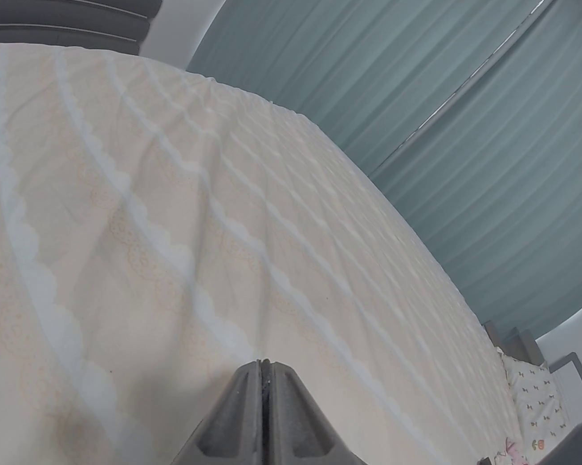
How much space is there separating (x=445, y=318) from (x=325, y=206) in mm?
433

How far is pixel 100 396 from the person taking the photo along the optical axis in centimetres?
6.2

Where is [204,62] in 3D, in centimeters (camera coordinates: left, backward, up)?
(65.0, -153.8, 138.1)

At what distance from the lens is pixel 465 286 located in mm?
1274

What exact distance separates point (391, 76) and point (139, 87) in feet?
4.491

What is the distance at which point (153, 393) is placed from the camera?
7.8 centimetres

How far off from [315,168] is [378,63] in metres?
1.146

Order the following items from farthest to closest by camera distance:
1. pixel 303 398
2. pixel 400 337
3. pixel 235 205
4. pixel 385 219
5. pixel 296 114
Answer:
pixel 296 114, pixel 385 219, pixel 400 337, pixel 235 205, pixel 303 398

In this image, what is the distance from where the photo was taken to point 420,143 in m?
1.182

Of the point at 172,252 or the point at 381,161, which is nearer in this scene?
the point at 172,252

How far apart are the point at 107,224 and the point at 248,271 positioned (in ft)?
0.336

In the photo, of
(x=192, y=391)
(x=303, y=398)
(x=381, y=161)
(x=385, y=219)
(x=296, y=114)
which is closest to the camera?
(x=303, y=398)

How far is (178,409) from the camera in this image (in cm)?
8.0

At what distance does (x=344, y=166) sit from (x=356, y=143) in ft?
2.146

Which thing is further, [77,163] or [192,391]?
[77,163]

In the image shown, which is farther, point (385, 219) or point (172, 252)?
point (385, 219)

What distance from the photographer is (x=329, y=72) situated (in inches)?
49.84

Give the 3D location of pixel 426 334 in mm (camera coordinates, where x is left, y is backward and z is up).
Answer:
(-233, -342, -167)

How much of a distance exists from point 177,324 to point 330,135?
146.9cm

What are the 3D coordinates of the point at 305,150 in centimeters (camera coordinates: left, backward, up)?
(-3.7, -55.9, 20.2)

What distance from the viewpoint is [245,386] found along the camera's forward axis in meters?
0.070

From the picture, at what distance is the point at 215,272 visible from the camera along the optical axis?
0.488ft

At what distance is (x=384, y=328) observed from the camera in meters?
0.256
